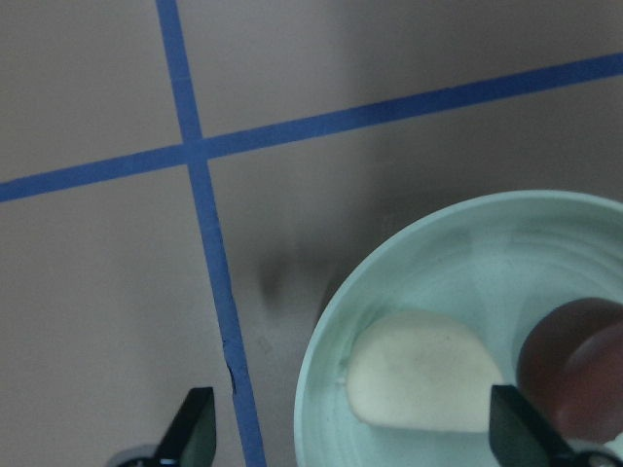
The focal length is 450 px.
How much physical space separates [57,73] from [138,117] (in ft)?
0.149

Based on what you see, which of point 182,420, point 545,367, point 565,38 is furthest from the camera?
point 565,38

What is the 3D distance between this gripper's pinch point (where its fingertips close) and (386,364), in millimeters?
23

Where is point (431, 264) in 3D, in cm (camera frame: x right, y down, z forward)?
(5.3, 1.4, 20.4)

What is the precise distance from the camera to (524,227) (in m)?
0.199

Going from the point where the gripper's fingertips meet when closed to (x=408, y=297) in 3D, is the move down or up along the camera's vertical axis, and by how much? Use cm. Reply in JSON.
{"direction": "up", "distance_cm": 2.9}

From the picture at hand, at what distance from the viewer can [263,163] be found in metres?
0.214

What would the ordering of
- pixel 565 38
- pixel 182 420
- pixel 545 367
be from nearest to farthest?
pixel 182 420 → pixel 545 367 → pixel 565 38

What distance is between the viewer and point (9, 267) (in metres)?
0.223

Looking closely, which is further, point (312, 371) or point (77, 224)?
point (77, 224)

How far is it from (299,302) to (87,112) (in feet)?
0.452

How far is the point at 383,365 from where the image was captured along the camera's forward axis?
175 millimetres

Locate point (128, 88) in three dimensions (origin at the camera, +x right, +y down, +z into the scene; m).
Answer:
(-0.090, -0.069, 0.216)

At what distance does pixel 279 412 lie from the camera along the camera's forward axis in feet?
0.715

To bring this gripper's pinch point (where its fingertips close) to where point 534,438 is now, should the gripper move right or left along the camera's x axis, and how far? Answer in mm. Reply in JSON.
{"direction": "right", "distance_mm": 45}

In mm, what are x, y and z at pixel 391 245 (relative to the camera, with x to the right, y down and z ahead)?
(31, 5, 185)

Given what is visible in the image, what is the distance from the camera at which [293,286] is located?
21.5 centimetres

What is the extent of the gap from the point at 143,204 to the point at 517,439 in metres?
0.182

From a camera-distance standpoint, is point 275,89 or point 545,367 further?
point 275,89

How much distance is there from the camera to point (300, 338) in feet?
0.708

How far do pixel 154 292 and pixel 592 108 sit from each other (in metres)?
0.223

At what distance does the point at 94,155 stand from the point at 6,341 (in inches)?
4.12

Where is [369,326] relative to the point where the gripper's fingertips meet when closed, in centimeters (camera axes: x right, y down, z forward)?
(1.3, -1.5, 4.6)

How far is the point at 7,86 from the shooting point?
21.9cm

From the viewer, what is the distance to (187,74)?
21.4cm

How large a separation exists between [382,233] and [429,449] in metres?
0.104

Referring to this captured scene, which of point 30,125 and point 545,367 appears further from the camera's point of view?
point 30,125
